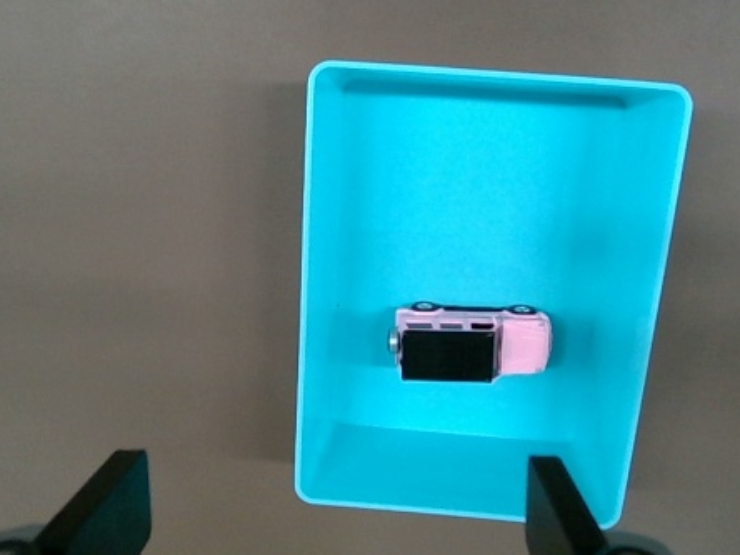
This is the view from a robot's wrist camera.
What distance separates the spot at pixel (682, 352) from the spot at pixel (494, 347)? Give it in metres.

0.172 m

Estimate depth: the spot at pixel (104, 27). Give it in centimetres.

50.1 cm

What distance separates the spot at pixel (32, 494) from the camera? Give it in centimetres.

63.4 cm

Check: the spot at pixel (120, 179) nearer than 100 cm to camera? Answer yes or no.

yes

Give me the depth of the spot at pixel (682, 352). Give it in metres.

0.537 m

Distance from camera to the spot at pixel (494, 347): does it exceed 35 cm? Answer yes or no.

yes

